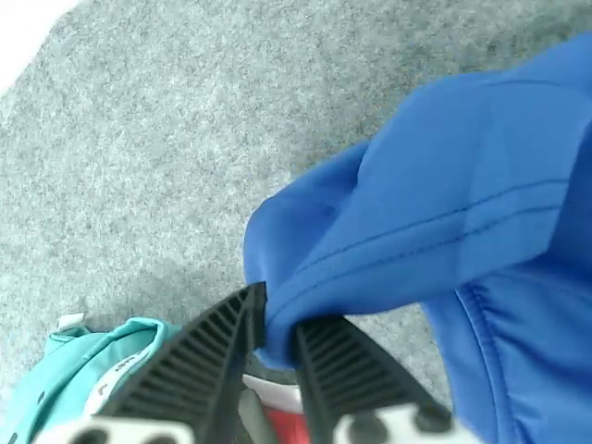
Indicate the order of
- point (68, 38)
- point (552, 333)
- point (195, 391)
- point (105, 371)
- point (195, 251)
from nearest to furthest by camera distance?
1. point (195, 391)
2. point (552, 333)
3. point (105, 371)
4. point (195, 251)
5. point (68, 38)

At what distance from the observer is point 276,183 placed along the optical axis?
0.233 meters

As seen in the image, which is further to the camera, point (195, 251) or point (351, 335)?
point (195, 251)

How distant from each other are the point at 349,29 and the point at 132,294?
203 mm

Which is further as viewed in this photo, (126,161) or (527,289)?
(126,161)

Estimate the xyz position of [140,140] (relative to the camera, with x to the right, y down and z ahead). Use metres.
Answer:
(-0.097, -0.052, 0.263)

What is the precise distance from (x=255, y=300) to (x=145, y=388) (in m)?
0.041

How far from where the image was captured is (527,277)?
0.543ft

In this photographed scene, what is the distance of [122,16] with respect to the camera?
0.878 ft

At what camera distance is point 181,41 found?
253 millimetres

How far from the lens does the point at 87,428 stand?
7.2cm

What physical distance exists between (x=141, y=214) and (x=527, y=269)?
0.213 metres

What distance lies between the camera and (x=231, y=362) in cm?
9.6

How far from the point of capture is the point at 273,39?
9.17 inches

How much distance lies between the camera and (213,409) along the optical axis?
0.080 meters

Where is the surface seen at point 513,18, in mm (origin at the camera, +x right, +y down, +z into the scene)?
(102, -95, 193)

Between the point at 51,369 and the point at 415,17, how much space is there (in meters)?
0.269
